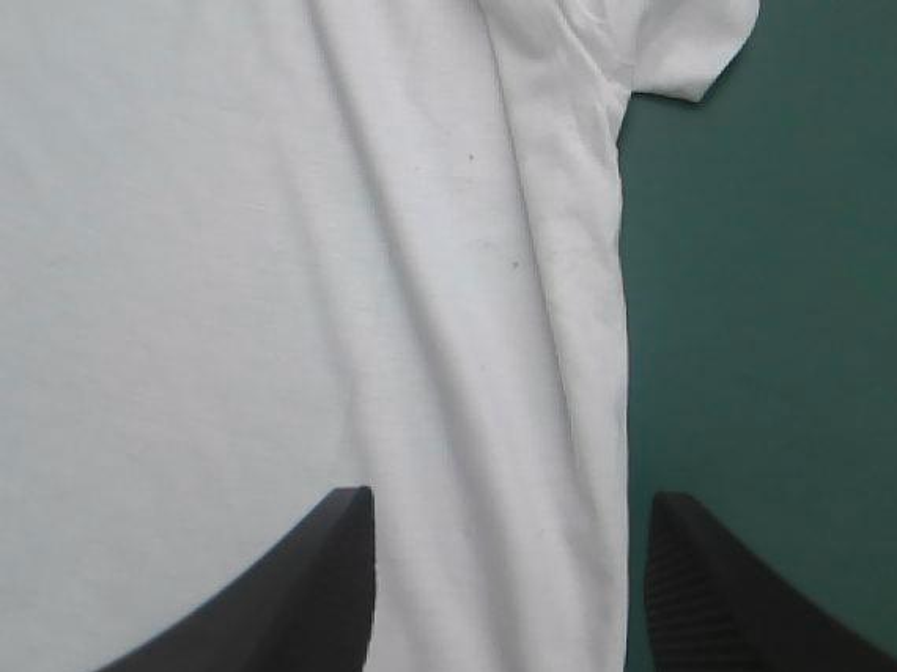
Sideways move to line up with the T-shirt at (238, 236), please. Reply in plain English. -> To be in line with the T-shirt at (238, 236), the fingertips should slide 12.2 cm left.
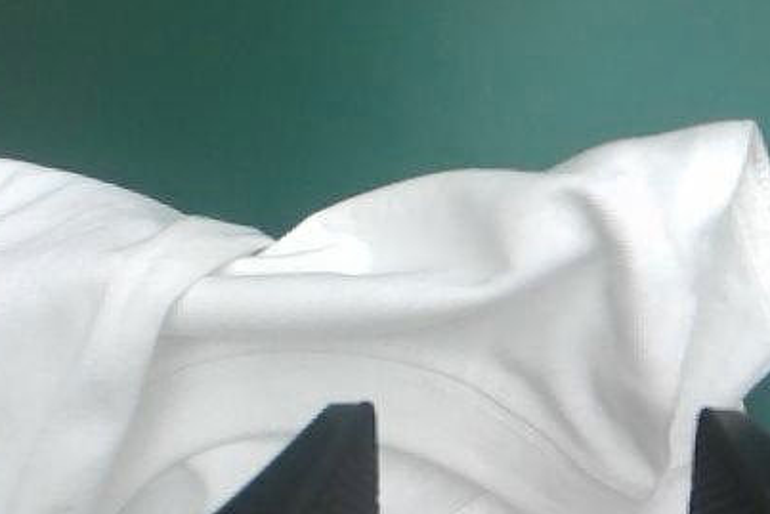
Sideways move to line up with the T-shirt at (490, 291), please. Reply in plain English. -> To be in line with the T-shirt at (490, 291), the fingertips should slide 0.9 cm left.
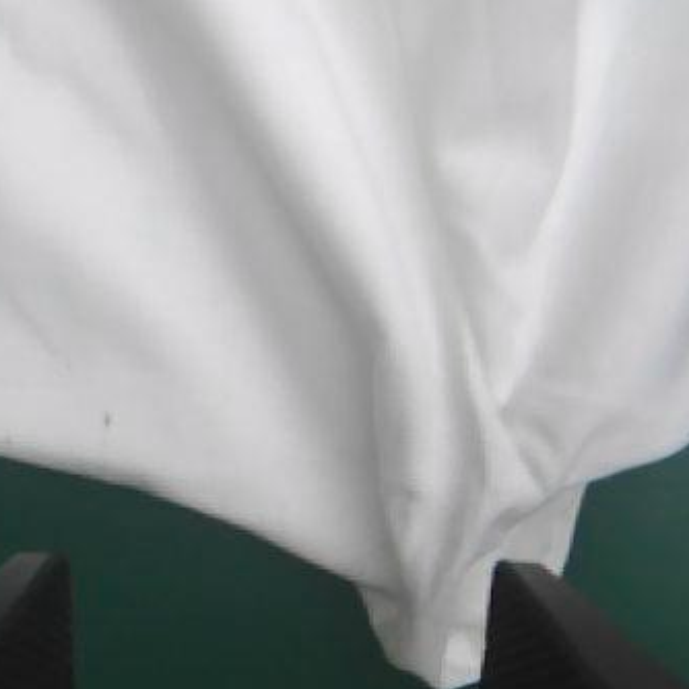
Sideways move to line up with the T-shirt at (227, 184), please. Reply in plain English. -> To be in line with the T-shirt at (227, 184), the fingertips should slide 0.9 cm left.
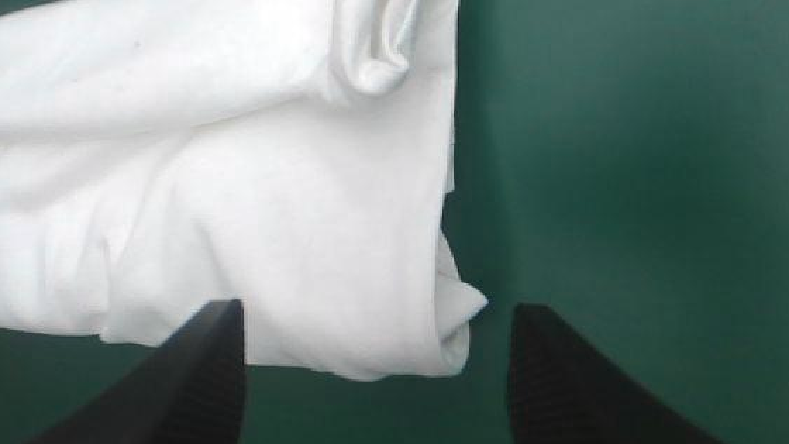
Sideways move to line up with the T-shirt at (203, 133), please. Reply in plain English. -> To be in line with the T-shirt at (203, 133), the fingertips should slide 5.8 cm left.
